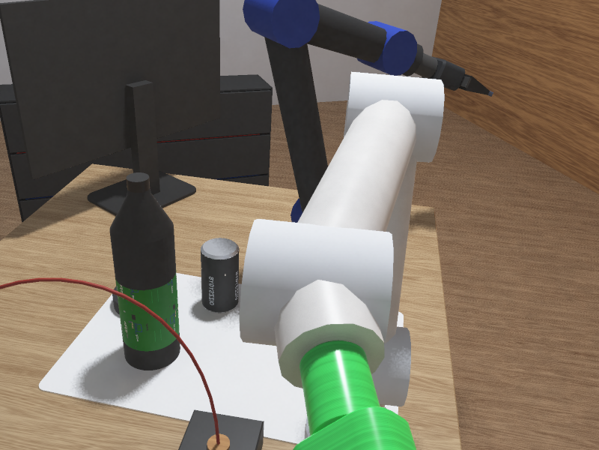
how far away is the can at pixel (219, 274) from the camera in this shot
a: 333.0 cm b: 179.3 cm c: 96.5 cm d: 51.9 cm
c

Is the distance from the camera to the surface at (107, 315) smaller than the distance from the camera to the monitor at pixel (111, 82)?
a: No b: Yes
b

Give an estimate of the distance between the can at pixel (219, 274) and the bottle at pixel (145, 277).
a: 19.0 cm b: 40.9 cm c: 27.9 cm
a

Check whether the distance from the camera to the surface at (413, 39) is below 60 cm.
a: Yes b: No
b

